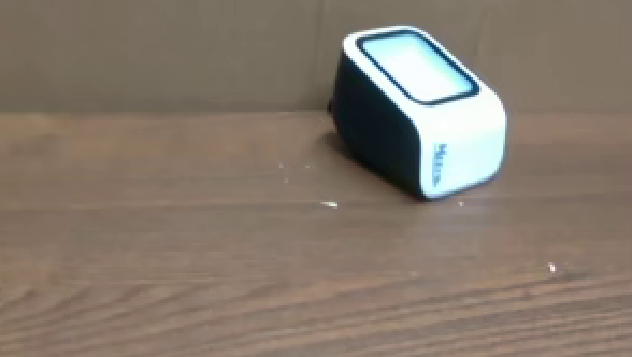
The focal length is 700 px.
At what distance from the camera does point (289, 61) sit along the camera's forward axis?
618mm

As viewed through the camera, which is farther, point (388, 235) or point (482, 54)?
point (482, 54)

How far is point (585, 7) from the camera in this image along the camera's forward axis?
2.148 feet

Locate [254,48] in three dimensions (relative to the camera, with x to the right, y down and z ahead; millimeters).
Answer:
(-55, -112, 606)

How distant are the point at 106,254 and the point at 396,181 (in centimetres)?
22.0

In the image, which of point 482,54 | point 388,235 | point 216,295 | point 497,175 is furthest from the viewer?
point 482,54

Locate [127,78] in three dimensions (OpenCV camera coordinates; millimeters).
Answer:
(-164, -87, 594)

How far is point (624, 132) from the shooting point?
2.174ft

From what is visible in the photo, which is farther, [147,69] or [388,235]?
[147,69]

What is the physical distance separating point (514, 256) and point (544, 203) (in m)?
0.083

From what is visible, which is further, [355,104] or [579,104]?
[579,104]

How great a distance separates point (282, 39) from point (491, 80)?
7.79 inches

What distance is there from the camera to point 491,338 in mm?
386

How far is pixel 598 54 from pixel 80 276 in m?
0.513

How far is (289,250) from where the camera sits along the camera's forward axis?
1.430 feet

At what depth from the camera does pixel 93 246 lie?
415mm

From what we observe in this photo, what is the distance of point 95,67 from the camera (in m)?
0.583

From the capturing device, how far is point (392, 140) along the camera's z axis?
1.680 ft

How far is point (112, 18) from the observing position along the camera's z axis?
0.568 meters

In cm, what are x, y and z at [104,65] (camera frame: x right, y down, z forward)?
(-18.2, -9.7, 58.4)

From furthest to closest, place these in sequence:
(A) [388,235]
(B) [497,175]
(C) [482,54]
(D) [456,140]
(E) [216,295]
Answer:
(C) [482,54] → (B) [497,175] → (D) [456,140] → (A) [388,235] → (E) [216,295]

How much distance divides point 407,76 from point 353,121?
0.054 m

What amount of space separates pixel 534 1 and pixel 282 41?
0.722 feet
